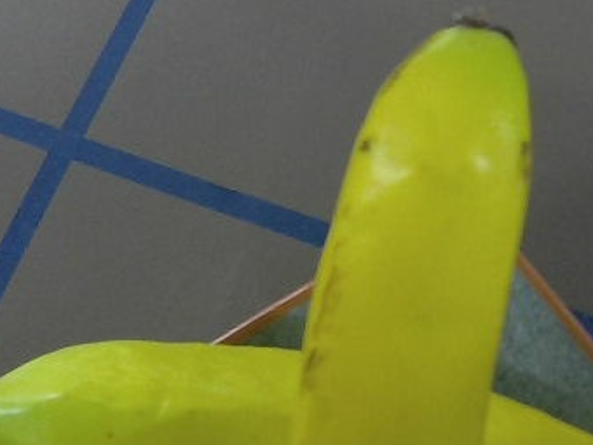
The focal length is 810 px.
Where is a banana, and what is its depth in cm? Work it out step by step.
Position in the image: (408, 306)
Edges: (319, 276), (505, 305)
Size in pixels = sqrt((505 - 319)^2 + (305 - 276)^2) = 188 px
Actual size: about 3.0 cm
Distance = focal length * actual size / size in pixels = 810 * 3.0 / 188 = 12.9 cm
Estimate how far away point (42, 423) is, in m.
0.19
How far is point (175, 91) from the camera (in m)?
0.33
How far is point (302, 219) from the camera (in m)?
0.30
